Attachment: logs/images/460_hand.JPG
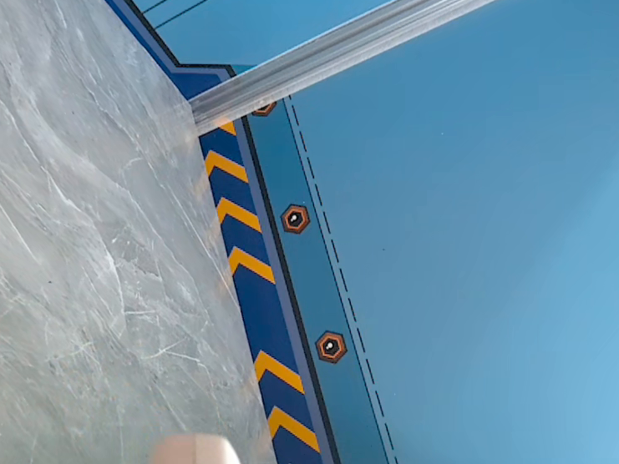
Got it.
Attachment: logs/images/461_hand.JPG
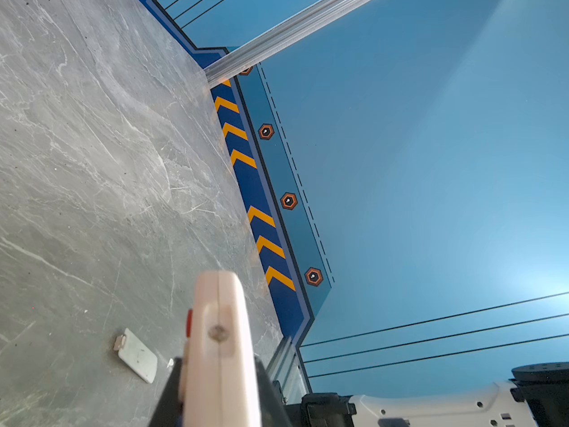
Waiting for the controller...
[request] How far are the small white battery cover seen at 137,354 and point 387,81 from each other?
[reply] About 79.6 cm, straight-line.
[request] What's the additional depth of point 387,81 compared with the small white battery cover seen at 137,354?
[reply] Point 387,81 is farther by 54.6 cm.
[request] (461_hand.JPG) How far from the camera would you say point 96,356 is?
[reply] It's roughly 23.1 cm from the lens.
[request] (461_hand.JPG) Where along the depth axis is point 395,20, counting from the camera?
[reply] Depth: 81.3 cm.
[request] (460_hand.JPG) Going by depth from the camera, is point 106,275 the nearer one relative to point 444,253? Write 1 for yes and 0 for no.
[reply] 1
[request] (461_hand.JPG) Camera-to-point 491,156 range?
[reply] 77.1 cm.
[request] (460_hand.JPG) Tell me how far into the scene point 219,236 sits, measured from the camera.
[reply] Somewhere near 83.9 cm.
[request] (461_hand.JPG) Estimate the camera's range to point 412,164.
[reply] About 79.9 cm.
